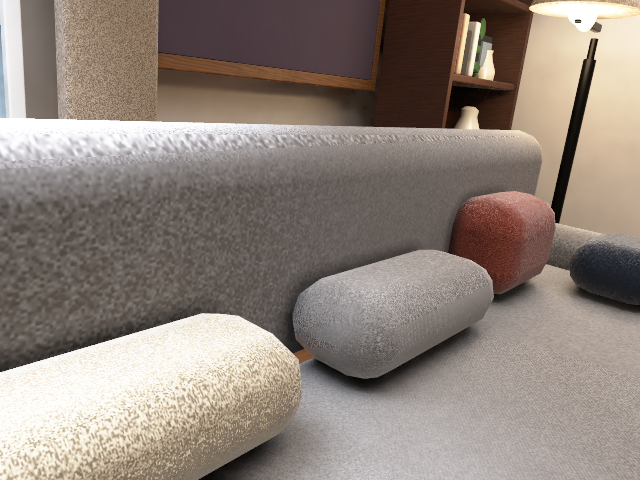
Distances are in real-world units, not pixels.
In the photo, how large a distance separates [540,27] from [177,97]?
245.7 centimetres

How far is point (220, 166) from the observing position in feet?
3.65

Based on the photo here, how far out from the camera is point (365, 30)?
2.82 metres

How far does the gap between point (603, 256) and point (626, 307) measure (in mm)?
222

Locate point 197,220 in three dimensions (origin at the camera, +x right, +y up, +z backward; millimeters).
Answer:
(-250, 40, -1086)

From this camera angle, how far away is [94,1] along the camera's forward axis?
1707mm

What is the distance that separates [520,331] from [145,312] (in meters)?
1.21

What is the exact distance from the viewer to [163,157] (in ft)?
3.34

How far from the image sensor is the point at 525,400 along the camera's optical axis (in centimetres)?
131.9

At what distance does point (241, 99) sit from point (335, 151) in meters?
1.32

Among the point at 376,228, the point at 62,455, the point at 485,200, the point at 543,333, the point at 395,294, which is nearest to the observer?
the point at 62,455

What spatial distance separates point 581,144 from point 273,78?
2101mm

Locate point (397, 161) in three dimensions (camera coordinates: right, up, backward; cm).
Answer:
(23.2, 23.5, -159.6)

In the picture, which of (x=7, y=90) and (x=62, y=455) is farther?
(x=7, y=90)

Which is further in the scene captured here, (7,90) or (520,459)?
(7,90)

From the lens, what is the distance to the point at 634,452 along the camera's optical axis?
1157 millimetres

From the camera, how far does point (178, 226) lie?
41.55 inches

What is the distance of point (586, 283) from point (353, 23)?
5.510 feet

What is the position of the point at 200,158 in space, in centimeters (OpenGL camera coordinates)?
(-24.2, 16.5, -107.9)

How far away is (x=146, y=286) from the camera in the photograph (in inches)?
40.77

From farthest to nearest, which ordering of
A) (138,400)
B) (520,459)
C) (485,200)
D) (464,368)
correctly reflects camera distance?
(485,200) → (464,368) → (520,459) → (138,400)

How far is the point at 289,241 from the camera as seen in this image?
4.302 ft

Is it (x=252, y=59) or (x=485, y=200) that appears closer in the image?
(x=485, y=200)
